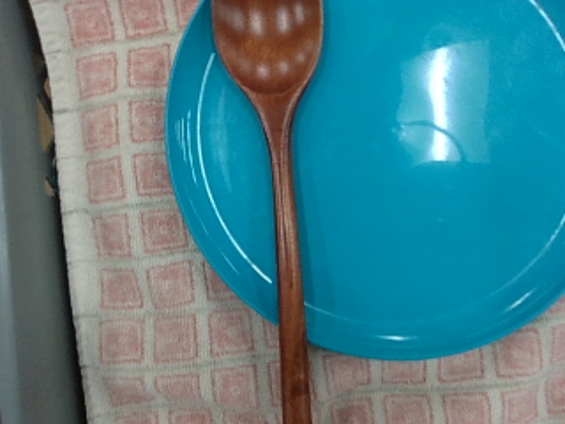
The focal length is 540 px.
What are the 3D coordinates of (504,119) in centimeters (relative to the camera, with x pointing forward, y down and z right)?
(21.2, -3.6, 8.3)

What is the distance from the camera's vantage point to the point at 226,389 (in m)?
0.215

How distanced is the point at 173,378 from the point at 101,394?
0.104ft

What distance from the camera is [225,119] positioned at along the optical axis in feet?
0.711

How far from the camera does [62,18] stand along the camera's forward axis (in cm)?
22.0

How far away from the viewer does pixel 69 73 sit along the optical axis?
0.729ft

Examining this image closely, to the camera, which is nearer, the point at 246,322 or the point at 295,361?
the point at 295,361

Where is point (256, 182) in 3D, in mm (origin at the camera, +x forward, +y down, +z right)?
(216, -11, -14)

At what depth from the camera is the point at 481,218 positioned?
0.211 meters

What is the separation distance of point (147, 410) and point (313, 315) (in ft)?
0.259

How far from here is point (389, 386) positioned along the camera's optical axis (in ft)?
0.702

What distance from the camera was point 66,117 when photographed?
0.223 m

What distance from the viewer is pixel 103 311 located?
221 mm

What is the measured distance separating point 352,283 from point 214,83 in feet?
0.316

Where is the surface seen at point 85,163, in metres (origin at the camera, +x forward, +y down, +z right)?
(0.222, -0.020, -0.084)

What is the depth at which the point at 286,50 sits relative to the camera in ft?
0.661

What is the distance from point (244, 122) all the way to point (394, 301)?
0.302 ft

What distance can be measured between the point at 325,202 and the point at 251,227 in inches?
1.23

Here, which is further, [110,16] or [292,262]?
[110,16]

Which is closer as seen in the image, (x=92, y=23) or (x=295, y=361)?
(x=295, y=361)

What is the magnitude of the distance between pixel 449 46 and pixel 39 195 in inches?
6.82
